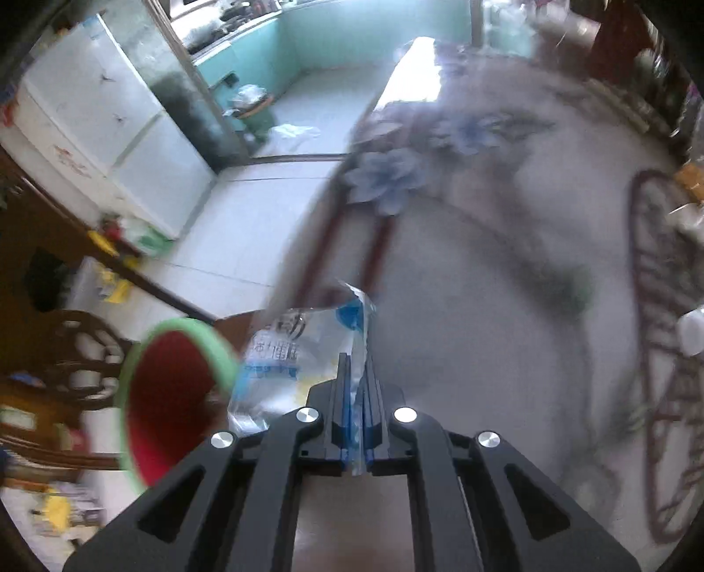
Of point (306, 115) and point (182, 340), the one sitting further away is point (306, 115).
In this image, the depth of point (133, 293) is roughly 124.5 centimeters.
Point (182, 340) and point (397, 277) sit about 25.5 centimeters from each other.
